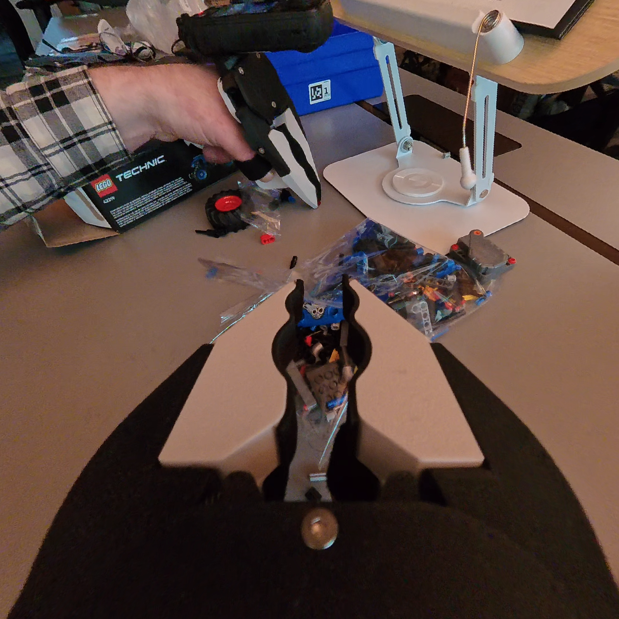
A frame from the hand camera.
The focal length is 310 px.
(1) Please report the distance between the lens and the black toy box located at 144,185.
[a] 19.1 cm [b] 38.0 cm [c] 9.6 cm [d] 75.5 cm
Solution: b
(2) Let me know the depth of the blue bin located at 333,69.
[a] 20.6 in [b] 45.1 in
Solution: a
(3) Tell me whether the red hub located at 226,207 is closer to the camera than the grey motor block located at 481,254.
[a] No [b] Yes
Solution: a
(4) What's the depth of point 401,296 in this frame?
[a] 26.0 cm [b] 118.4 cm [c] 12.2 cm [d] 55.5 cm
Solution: a
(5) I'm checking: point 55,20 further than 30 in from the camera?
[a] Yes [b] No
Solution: a
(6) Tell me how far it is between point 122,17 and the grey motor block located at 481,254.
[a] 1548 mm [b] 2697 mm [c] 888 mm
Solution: a
